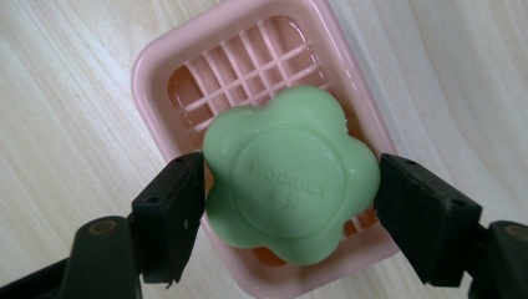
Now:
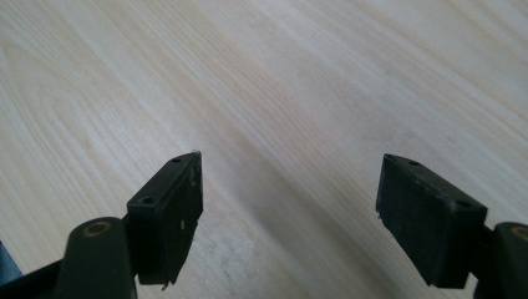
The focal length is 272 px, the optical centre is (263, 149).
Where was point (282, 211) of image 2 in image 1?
out of view
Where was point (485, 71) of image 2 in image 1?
out of view
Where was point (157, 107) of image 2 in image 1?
out of view
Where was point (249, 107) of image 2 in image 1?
out of view
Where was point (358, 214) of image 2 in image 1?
out of view
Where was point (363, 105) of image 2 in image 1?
out of view
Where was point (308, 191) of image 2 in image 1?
out of view
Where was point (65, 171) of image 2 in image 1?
out of view
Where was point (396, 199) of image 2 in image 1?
on the gripper
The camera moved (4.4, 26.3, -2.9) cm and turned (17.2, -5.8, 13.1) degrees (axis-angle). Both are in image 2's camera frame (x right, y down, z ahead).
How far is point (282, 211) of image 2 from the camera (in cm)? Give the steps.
In image 1: out of view, so can't triangulate
Depth by eye ≈ 12.7 cm
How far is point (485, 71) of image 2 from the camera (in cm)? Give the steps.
In image 1: out of view, so can't triangulate
Depth by eye ≈ 12.0 cm
